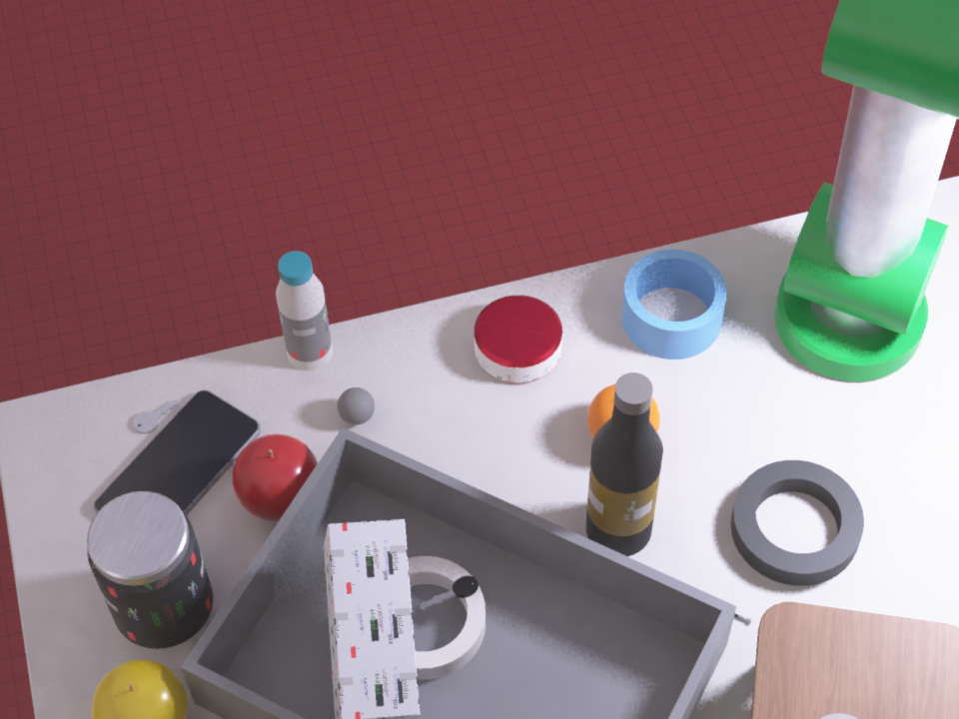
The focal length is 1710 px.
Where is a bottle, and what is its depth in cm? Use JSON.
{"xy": [624, 470], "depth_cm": 141.4}
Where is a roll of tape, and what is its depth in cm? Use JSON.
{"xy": [677, 276], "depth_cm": 168.4}
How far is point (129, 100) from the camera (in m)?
2.92
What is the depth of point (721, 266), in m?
1.72
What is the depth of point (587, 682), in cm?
146.4
